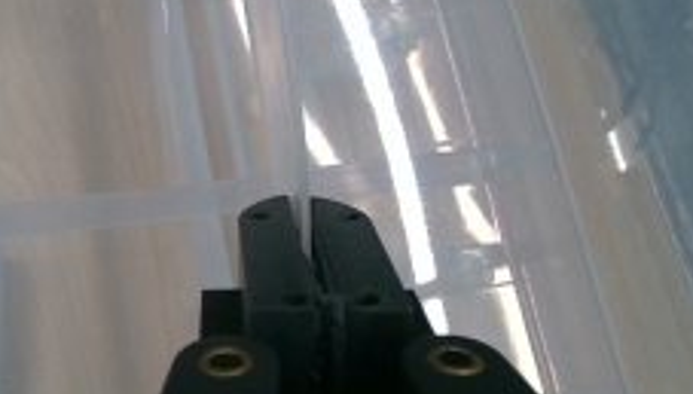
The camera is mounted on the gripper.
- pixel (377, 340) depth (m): 0.081
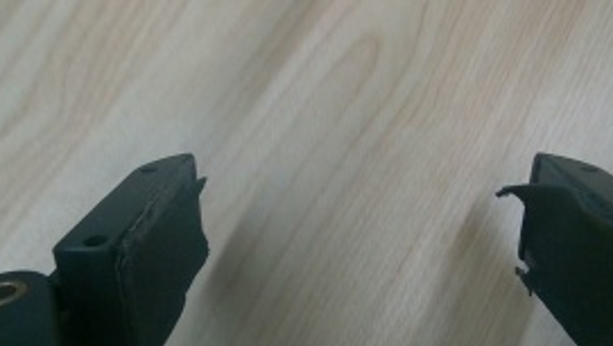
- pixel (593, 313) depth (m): 0.075
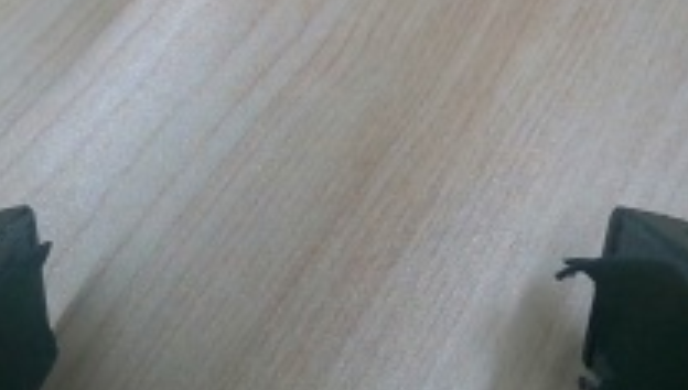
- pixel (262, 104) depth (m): 0.116
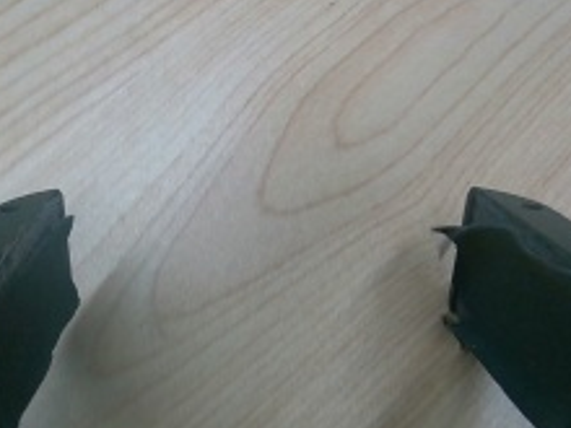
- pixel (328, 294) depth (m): 0.106
